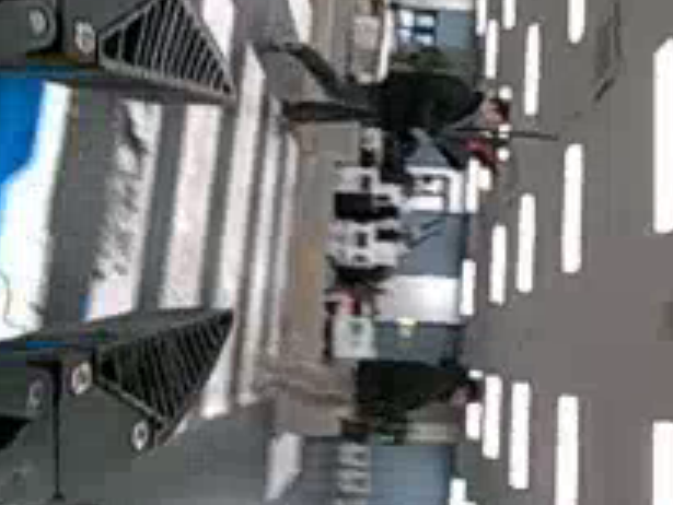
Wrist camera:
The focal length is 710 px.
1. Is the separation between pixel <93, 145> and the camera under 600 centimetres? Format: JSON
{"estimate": true}
